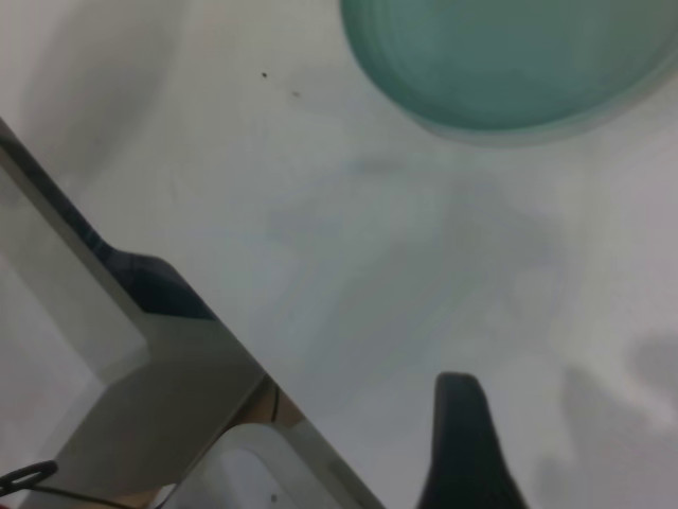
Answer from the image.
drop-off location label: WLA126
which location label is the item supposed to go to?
It should go to WLA126.
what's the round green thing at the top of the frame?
It looks like a green plate or shallow dish.
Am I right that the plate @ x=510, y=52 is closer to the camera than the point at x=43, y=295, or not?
Yes
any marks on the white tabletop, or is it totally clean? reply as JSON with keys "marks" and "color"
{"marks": "small specks", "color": "dark"}
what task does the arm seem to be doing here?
unclear, maybe tabletop dish handling
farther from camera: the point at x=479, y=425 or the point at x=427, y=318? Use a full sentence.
Comparing the point at x=479, y=425 with the point at x=427, y=318, the object at greater depth is the point at x=427, y=318.
